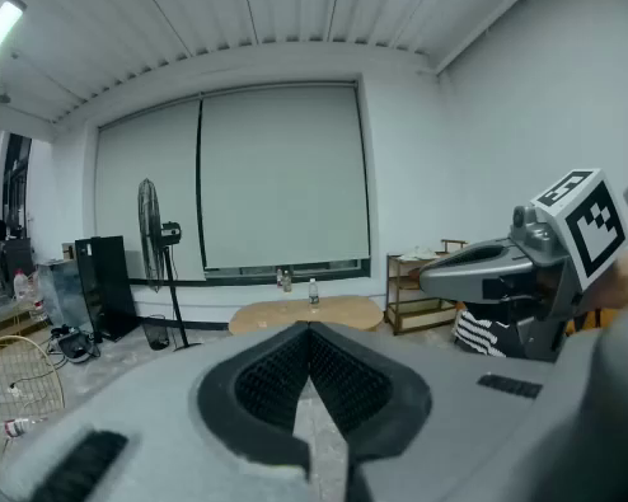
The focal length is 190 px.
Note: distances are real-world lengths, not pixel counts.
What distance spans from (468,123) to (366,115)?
3.625ft

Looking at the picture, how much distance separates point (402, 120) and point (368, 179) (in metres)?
0.732

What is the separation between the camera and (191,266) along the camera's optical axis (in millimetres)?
1870

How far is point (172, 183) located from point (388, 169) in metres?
2.255

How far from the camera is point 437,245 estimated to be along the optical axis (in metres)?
1.830

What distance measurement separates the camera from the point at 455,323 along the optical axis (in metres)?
1.253

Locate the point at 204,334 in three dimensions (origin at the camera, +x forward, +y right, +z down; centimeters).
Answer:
(173.7, -110.1, 87.4)

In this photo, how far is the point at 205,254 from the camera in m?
1.864

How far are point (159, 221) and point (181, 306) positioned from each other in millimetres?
1090

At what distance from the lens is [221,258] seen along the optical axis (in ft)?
6.185

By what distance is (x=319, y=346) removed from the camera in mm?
99

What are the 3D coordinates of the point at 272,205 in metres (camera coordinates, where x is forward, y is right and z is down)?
(1.842, -0.411, -0.452)

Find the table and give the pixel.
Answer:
(305,315)

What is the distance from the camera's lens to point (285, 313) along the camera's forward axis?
1.308 m

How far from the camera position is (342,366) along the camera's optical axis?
8.2cm
